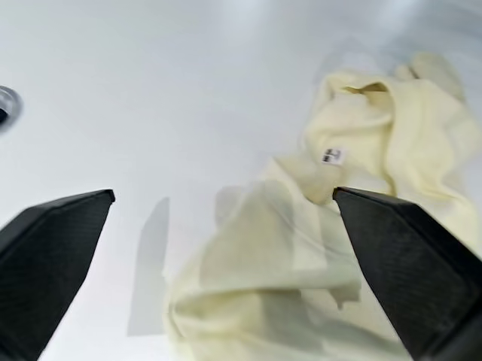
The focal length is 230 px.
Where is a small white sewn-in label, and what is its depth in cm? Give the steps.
Position in the image: (334, 156)
Edges: (323, 154), (344, 157)
Size in pixels = √((344 - 323)² + (157 - 154)²) = 21 px
Real size ≈ 1.6 cm
Distance from the camera = focal length × real size / size in pixels = 230 × 1.6 / 21 = 17.5 cm
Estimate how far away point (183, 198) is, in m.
0.16
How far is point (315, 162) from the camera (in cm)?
17.7
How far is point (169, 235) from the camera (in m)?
0.15
